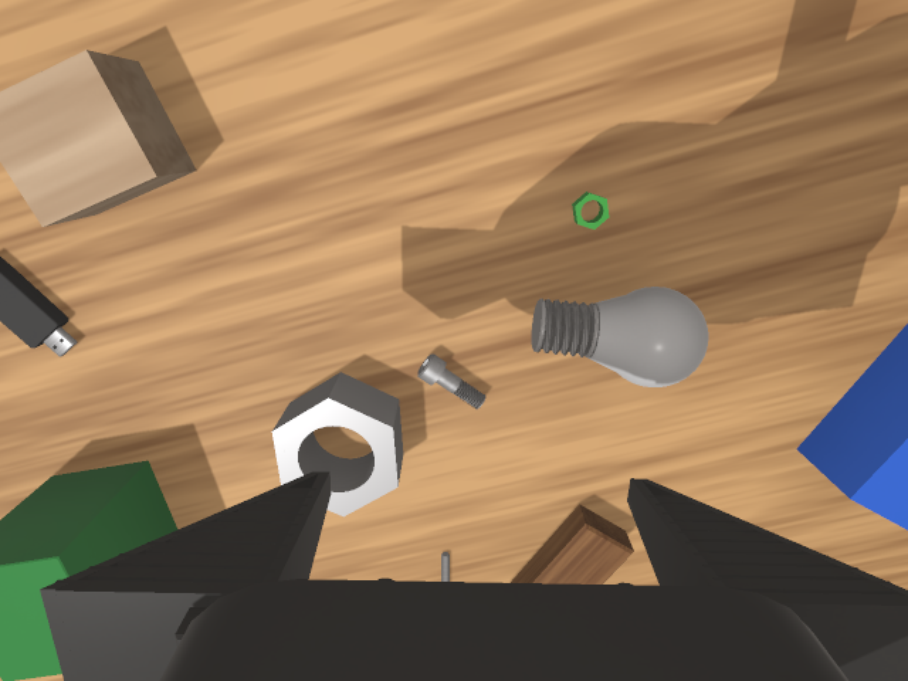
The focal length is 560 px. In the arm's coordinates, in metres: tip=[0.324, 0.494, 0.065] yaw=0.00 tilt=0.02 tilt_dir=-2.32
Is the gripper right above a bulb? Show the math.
Bulb: at (627, 334)
Spot straight below the gripper: (472, 373)
Gap right in the picture ≈ 0.043 m
Gap up in the picture ≈ 0.025 m
Picture right, in the arm's axes = (cos(yaw), sin(yaw)) = (cos(0.00), sin(0.00)) = (1.000, 0.000)
Picture up, in the arm's axes = (-sin(yaw), cos(yaw)) = (0.000, 1.000)
Move = gap right × picture right + gap up × picture up = 0.043 × (1.000, 0.000) + 0.025 × (0.000, 1.000) = (0.043, 0.025) m
Target = tip + move = (0.324, 0.494) + (0.043, 0.025) = (0.367, 0.519) m
Length of the move = √(0.043² + 0.025²) = 0.050 m
Lined up (within 0.02 m)? 0.050 ≥ 0.02, so no
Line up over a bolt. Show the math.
Bolt: at (449, 380)
Spot straight below the gripper: (472, 373)
Gap right in the picture ≈ -0.008 m
Gap up in the picture ≈ 0.000 m
Picture right, in the arm's axes = (cos(yaw), sin(yaw)) = (cos(0.00), sin(0.00)) = (1.000, 0.000)
Picture up, in the arm's axes = (-sin(yaw), cos(yaw)) = (0.000, 1.000)
Move = gap right × picture right + gap up × picture up = -0.008 × (1.000, 0.000) + 0.000 × (0.000, 1.000) = (-0.008, 0.000) m
Target = tip + move = (0.324, 0.494) + (-0.008, 0.000) = (0.316, 0.494) m
Length of the move = √((-0.008)² + 0.000²) = 0.008 m
Lined up already (within 0.02 m)? 0.008 < 0.02, so yes
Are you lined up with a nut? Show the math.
Nut: at (351, 412)
Spot straight below the gripper: (472, 373)
Gap right in the picture ≈ -0.038 m
Gap up in the picture ≈ -0.005 m
Picture right, in the arm's axes = (cos(yaw), sin(yaw)) = (cos(0.00), sin(0.00)) = (1.000, 0.000)
Picture up, in the arm's axes = (-sin(yaw), cos(yaw)) = (0.000, 1.000)
Move = gap right × picture right + gap up × picture up = -0.038 × (1.000, 0.000) + (-0.005) × (0.000, 1.000) = (-0.038, -0.005) m
Target = tip + move = (0.324, 0.494) + (-0.038, -0.005) = (0.286, 0.489) m
Length of the move = √((-0.038)² + (-0.005)²) = 0.038 m
Lined up (within 0.02 m)? 0.038 ≥ 0.02, so no
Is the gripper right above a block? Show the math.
Block: at (579, 552)
Spot straight below the gripper: (472, 373)
Gap right in the picture ≈ 0.041 m
Gap up in the picture ≈ -0.063 m
Picture right, in the arm's axes = (cos(yaw), sin(yaw)) = (cos(0.00), sin(0.00)) = (1.000, 0.000)
Picture up, in the arm's axes = (-sin(yaw), cos(yaw)) = (0.000, 1.000)
Move = gap right × picture right + gap up × picture up = 0.041 × (1.000, 0.000) + (-0.063) × (0.000, 1.000) = (0.041, -0.063) m
Target = tip + move = (0.324, 0.494) + (0.041, -0.063) = (0.365, 0.431) m
Length of the move = √(0.041² + (-0.063)²) = 0.075 m
Lined up (within 0.02 m)? 0.075 ≥ 0.02, so no
